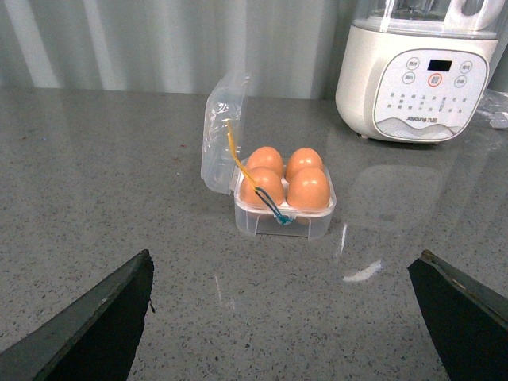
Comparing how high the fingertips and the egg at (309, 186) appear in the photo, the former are lower.
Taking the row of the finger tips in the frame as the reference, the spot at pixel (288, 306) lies below it.
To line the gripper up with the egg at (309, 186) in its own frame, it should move 1.7 inches right and 2.8 inches down.
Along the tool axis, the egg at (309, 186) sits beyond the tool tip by 7.1 inches.
